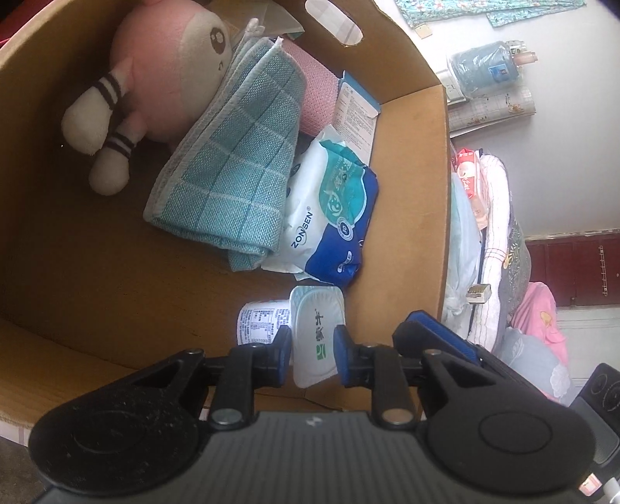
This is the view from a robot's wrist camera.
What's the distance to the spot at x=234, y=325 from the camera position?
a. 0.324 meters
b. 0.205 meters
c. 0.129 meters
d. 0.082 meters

b

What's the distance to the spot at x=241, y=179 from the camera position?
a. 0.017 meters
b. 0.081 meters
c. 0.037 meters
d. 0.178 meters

d

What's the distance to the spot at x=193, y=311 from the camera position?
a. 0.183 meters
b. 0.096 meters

a

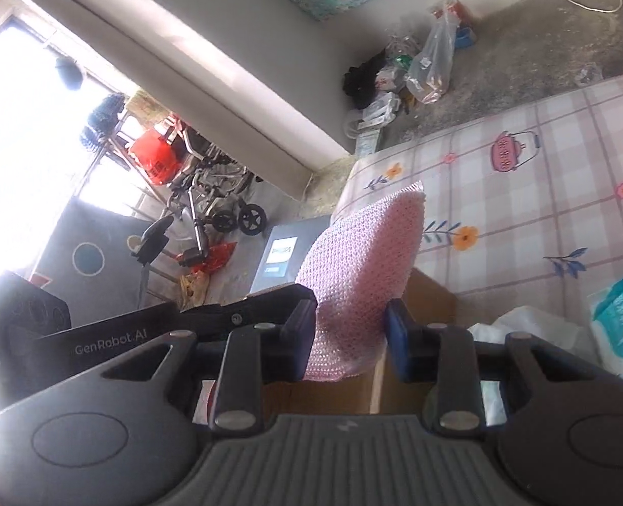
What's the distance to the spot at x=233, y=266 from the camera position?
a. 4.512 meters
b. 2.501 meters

b

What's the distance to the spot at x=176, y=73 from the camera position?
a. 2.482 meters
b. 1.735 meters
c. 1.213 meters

b

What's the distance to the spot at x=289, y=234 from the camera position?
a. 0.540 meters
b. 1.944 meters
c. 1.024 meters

c

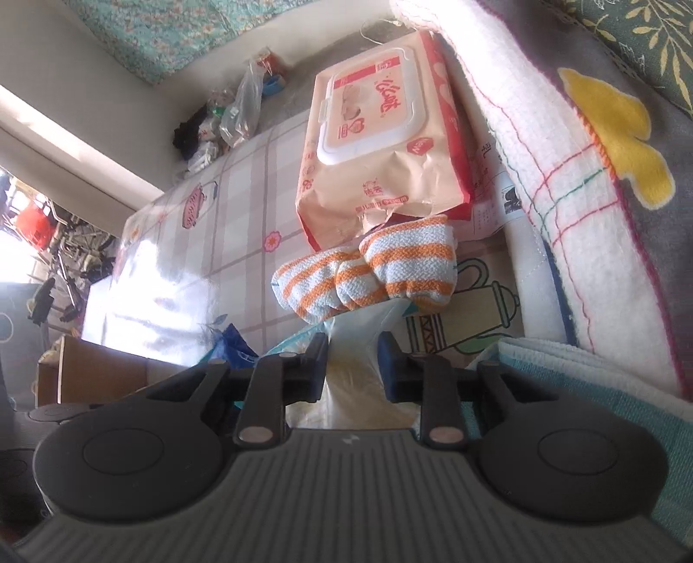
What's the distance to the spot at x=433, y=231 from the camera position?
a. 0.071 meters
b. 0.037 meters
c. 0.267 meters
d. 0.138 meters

d

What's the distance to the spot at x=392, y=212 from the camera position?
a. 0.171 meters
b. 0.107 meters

a

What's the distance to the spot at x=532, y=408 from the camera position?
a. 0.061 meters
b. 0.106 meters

a

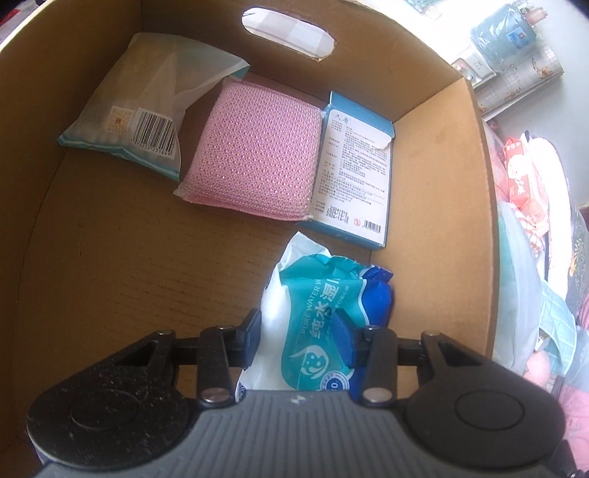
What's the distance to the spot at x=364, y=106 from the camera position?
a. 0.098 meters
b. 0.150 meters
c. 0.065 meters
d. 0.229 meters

d

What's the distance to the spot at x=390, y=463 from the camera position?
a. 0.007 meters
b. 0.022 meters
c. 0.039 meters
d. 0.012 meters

c

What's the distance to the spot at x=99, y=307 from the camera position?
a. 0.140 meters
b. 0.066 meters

a

